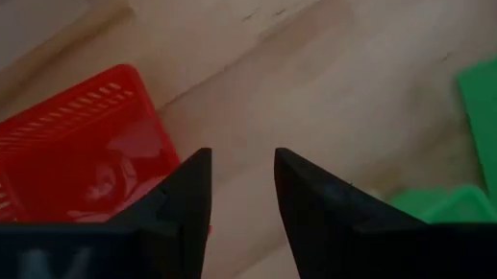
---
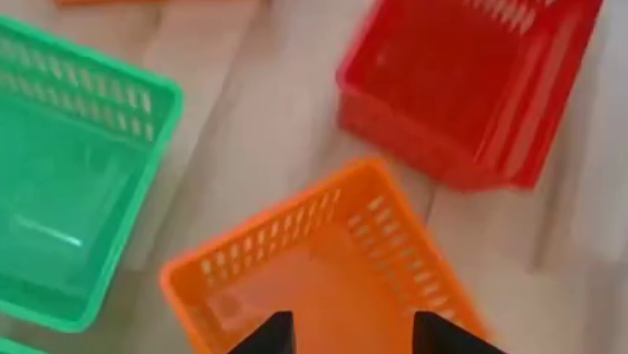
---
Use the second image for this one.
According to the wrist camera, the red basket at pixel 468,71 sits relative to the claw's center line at 5.2 centimeters up.
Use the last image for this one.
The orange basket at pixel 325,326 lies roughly 15.5 centimeters from the fingertips.
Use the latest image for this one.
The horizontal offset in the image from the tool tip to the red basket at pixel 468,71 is 8.7 centimeters to the right.
